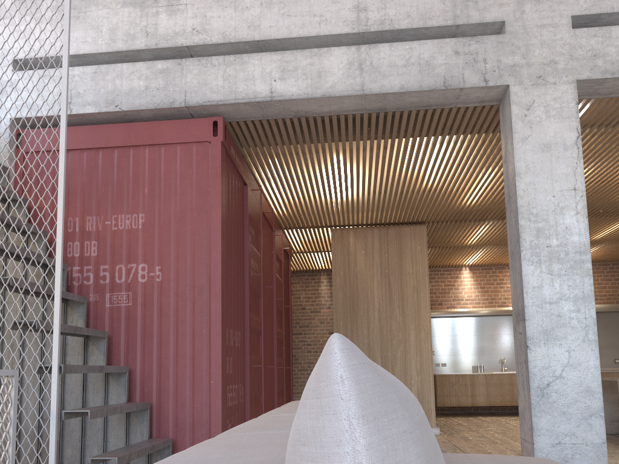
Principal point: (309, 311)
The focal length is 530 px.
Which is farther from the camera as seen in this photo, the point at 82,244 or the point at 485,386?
the point at 485,386

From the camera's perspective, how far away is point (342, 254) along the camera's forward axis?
8.27 metres

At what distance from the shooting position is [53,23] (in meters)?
4.78

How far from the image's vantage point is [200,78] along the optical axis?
4.59 meters

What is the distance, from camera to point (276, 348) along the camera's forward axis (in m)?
7.34

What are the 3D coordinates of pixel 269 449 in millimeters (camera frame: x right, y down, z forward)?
(-81, 277, 1063)

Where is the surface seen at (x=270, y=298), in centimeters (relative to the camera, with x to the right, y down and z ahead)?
(-53, -18, 718)

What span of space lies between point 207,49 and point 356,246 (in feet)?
13.6

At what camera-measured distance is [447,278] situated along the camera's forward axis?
39.5 feet

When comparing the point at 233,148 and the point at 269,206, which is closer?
the point at 233,148

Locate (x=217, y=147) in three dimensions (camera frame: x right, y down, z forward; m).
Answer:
(-0.80, -1.43, 4.61)

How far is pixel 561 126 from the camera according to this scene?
4.25 metres

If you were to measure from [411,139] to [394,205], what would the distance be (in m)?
1.60

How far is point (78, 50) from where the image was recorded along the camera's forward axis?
4727 millimetres

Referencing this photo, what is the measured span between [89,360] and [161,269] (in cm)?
97

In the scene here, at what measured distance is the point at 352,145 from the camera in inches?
215

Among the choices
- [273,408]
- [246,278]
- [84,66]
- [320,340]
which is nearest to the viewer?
[84,66]

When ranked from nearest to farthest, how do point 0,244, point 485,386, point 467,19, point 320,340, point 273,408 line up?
point 0,244 < point 467,19 < point 273,408 < point 485,386 < point 320,340

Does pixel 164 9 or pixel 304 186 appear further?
pixel 304 186

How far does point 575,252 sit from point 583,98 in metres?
1.48

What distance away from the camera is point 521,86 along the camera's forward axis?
14.2ft

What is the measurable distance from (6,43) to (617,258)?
37.9 feet

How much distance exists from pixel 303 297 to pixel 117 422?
26.8 feet
